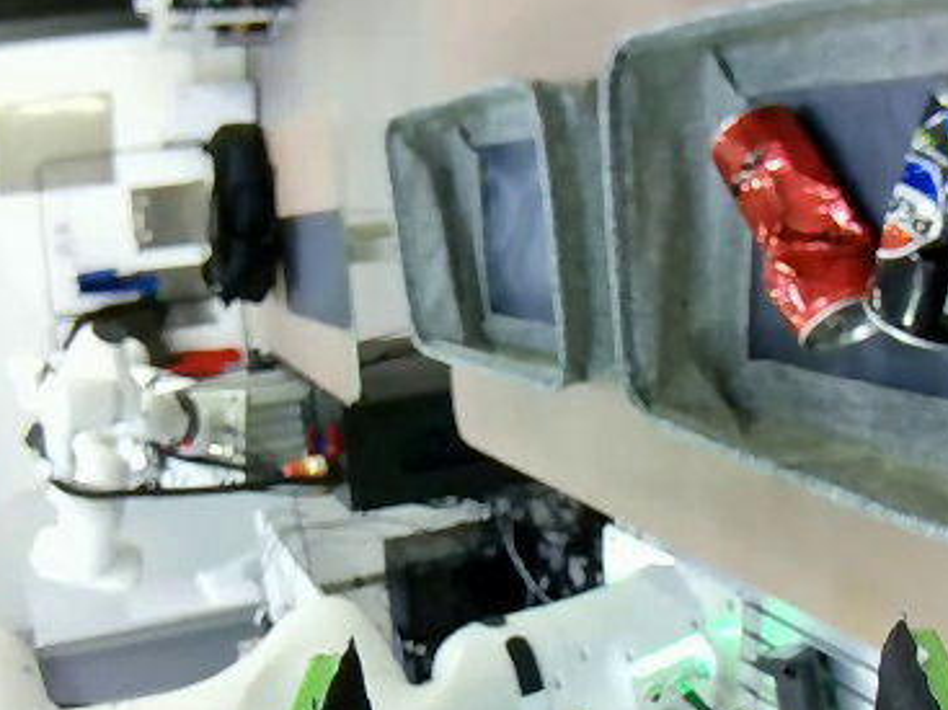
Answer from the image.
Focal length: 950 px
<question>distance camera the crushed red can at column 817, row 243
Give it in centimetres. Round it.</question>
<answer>45 cm</answer>
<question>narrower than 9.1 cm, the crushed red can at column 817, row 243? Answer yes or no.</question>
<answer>Yes</answer>
